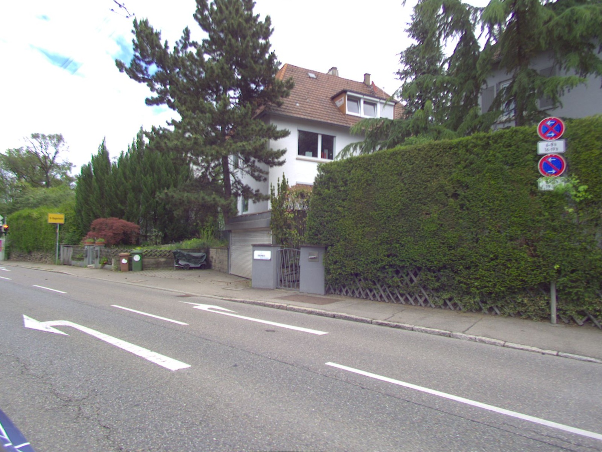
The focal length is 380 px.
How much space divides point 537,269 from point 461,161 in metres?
2.46

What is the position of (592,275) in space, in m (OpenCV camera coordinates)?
(4.90, 0.81, 6.48)

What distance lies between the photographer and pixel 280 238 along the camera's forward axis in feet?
40.0

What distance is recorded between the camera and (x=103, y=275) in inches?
701

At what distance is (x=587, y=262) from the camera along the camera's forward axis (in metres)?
6.46

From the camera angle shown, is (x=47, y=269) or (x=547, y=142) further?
(x=47, y=269)

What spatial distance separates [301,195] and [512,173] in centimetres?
670

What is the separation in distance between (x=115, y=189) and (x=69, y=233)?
13.8 feet

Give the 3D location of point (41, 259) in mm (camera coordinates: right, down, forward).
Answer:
(-18878, 2377, 26692)

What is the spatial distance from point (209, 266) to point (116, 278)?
16.7 feet

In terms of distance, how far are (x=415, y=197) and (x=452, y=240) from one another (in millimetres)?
1215

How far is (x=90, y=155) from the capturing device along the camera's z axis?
79.0 ft

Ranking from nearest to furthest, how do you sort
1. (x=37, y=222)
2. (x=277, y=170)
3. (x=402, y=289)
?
1. (x=402, y=289)
2. (x=277, y=170)
3. (x=37, y=222)

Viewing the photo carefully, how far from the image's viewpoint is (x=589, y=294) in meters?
6.54

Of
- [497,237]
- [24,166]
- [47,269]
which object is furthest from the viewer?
[24,166]

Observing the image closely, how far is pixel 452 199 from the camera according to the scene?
25.9 feet

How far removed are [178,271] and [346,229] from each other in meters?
12.9

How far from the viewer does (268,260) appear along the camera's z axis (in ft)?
38.7

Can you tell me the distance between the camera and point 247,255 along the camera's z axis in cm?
1516

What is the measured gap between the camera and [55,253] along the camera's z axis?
24506 millimetres

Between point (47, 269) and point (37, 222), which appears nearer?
point (47, 269)

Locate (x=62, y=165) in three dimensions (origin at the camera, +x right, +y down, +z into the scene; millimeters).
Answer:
(-50157, -12351, 77365)
